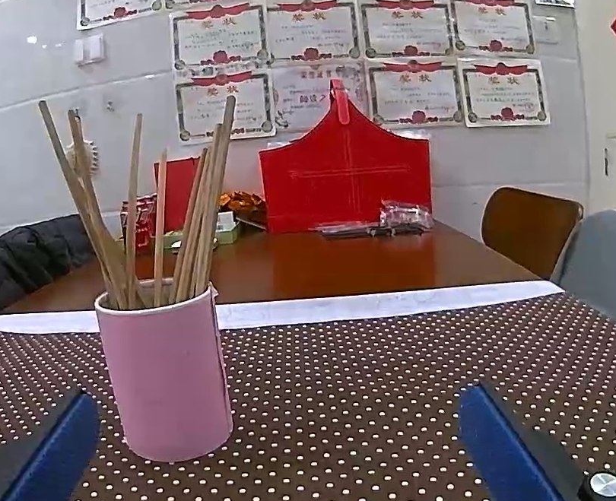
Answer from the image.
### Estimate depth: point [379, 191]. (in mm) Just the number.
1117

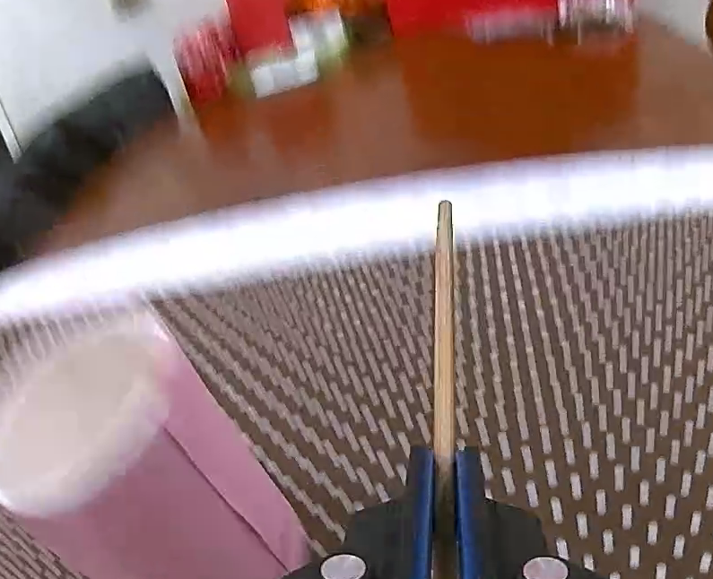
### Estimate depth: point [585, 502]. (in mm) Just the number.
181

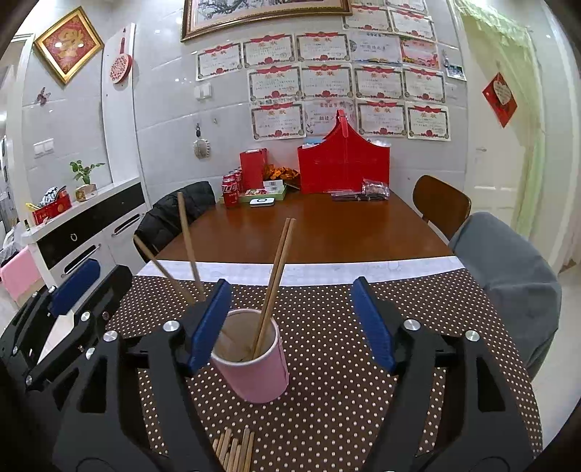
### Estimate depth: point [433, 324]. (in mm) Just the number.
292

